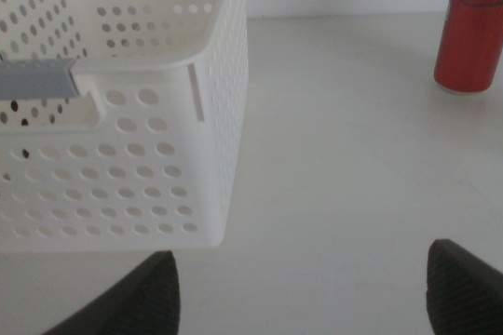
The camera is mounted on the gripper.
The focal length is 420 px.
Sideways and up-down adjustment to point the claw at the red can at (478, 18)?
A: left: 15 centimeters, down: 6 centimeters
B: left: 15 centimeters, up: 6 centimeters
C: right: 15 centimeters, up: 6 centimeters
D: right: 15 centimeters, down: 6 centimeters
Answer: C
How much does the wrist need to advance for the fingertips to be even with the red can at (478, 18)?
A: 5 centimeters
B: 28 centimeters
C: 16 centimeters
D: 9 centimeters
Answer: B
